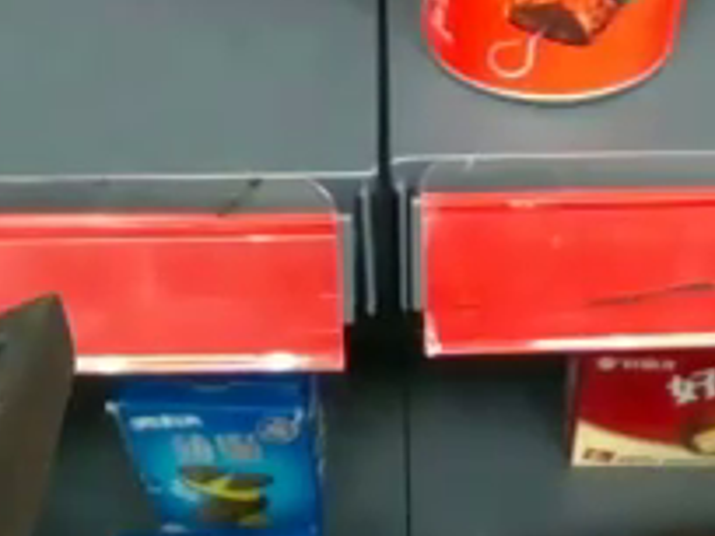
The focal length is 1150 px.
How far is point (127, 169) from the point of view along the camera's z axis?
0.945 feet

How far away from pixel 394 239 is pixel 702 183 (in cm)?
8.0

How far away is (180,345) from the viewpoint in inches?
11.55

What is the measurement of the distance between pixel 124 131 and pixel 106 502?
1.368 feet

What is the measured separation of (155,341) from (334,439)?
0.418 meters

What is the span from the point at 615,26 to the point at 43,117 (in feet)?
0.478

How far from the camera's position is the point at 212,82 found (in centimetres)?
30.8

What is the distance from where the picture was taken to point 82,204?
0.287 metres

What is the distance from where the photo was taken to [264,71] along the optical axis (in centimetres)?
31.1

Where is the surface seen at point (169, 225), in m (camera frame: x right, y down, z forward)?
(-0.045, -0.009, 0.281)

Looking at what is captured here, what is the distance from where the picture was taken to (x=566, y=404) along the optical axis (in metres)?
0.660

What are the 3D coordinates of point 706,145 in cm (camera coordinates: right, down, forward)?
(8.8, -3.1, 28.9)

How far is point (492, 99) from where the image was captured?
301 mm

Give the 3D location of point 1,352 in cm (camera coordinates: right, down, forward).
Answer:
(-3.4, 0.8, 11.4)

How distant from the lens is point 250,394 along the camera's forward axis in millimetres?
558

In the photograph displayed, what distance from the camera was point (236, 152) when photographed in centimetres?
29.1

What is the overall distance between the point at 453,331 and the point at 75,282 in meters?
0.095
